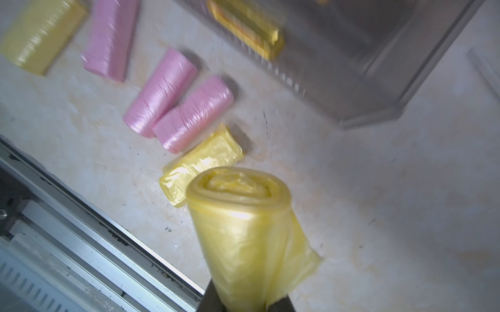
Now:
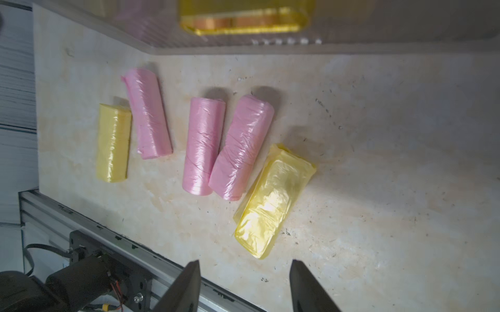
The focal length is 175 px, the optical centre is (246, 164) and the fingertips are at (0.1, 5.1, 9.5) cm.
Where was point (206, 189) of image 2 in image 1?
[148, 131]
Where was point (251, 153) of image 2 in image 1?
[203, 122]
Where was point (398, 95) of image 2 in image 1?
[305, 136]
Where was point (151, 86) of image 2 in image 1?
[128, 6]
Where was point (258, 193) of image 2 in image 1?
[196, 154]
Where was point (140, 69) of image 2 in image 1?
out of view
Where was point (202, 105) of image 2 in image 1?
[178, 59]
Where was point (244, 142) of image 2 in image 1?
[201, 110]
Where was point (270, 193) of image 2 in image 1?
[204, 158]
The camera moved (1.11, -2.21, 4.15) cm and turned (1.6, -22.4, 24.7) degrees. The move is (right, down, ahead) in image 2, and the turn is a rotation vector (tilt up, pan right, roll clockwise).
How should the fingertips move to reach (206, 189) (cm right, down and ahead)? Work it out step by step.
Match in image 1: (148, 131)
Lens distortion: small, but non-square pixels can throw off triangulation
Estimated depth ≈ 19.7 cm
Right of the camera ≈ -4.6 cm
Down from the camera ≈ 2.6 cm
From the fingertips = (right, down, depth) - fingertips = (-4.6, 2.6, 19.7) - (0.1, 5.1, 9.5) = (-4.7, -2.5, 10.2) cm
Is that point where the fingertips would close? no
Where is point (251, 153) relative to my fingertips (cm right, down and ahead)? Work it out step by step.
Match in image 1: (203, 122)
Lens distortion: small, but non-square pixels can throw off triangulation
Estimated depth ≈ 16.8 cm
Right of the camera = (x - centre x) · depth / focal length = (251 - 246) · 16.8 / 175 = 0.5 cm
Down from the camera = (y - centre y) · depth / focal length = (153 - 164) · 16.8 / 175 = -1.1 cm
From the fingertips = (right, down, depth) - fingertips = (0.5, -1.1, 16.8) - (0.1, 5.1, 9.5) = (0.4, -6.2, 7.3) cm
Is that point where the fingertips would close? no
